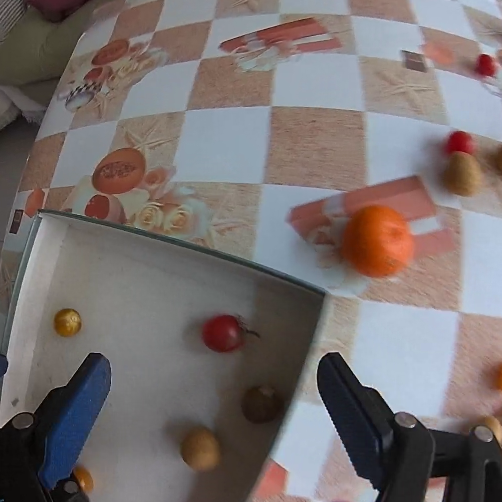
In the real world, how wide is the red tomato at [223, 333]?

About 2.4cm, judging by the image.

